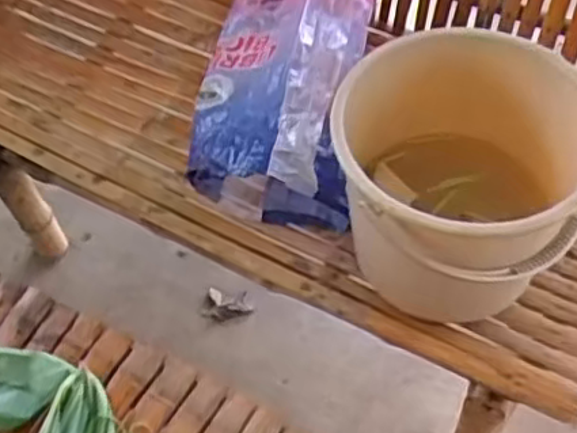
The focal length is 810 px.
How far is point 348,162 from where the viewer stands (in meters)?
0.91

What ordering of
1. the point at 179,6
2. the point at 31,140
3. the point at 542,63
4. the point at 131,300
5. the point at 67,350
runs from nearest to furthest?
the point at 67,350 < the point at 542,63 < the point at 31,140 < the point at 179,6 < the point at 131,300

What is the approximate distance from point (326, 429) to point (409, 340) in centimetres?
45.5

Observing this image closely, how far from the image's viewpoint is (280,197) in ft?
4.03

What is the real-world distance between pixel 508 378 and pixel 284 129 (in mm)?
441

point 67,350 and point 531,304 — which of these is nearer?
point 67,350

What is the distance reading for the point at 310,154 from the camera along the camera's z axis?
43.04 inches

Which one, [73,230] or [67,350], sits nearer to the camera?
[67,350]

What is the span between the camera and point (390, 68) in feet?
3.41

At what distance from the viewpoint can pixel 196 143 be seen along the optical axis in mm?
1157

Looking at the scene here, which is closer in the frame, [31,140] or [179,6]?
[31,140]

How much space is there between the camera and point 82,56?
1422 millimetres

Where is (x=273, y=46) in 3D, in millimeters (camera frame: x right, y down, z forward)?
(-22, -254, 1210)

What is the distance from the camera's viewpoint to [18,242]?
166.6 cm

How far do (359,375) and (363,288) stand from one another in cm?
44.2

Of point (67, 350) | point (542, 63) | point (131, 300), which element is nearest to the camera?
point (67, 350)

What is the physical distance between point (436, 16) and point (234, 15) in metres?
0.35

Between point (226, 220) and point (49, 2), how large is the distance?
2.022 ft

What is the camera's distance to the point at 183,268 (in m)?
1.63

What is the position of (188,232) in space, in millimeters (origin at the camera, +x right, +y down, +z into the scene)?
(-152, 25, 1220)

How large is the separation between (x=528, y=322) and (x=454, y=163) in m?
0.24

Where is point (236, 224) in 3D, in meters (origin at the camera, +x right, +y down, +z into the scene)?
(-0.077, 0.012, 1.213)

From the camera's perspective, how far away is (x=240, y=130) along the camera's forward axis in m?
1.10
